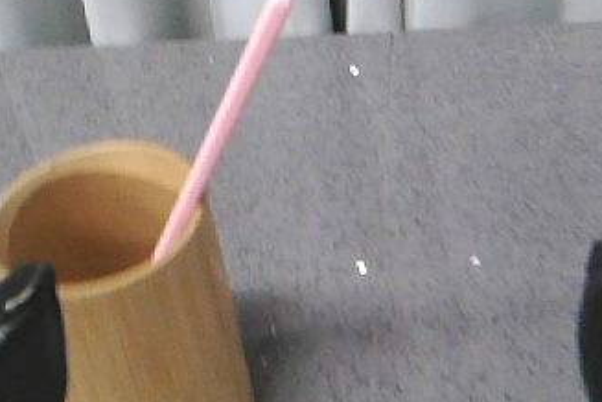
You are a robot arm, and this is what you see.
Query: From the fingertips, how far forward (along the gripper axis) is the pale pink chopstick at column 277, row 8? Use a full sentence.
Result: To be level with the pale pink chopstick at column 277, row 8, the gripper must still advance 16 centimeters.
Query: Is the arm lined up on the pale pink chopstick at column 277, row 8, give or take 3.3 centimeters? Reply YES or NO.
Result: YES.
